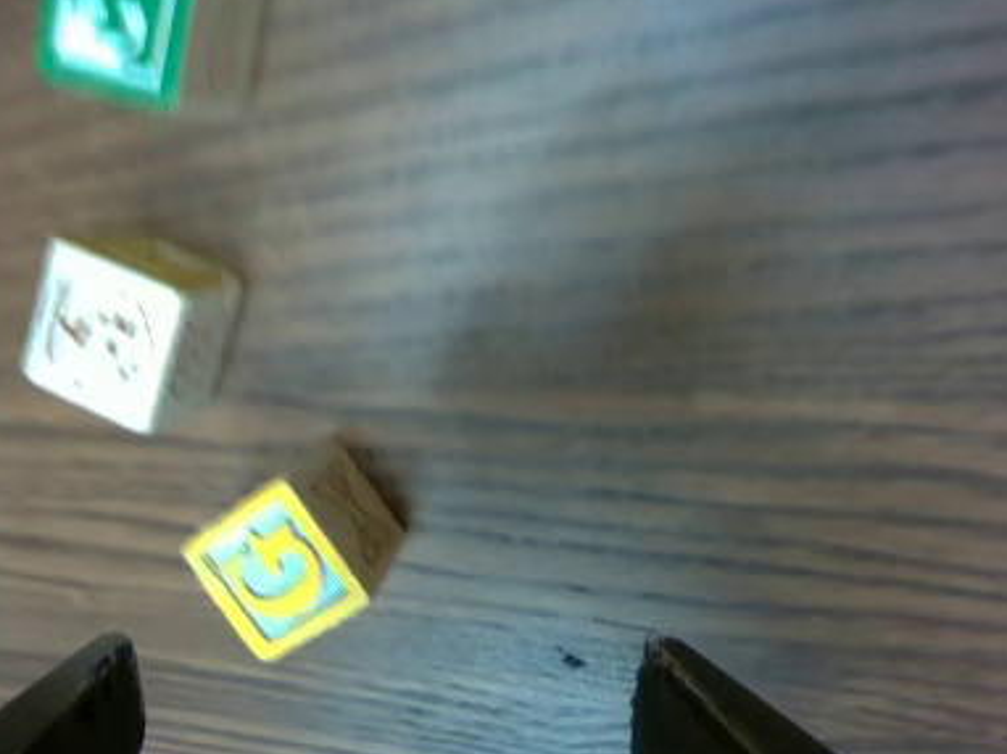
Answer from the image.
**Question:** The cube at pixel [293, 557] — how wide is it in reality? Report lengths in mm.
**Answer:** roughly 40 millimetres

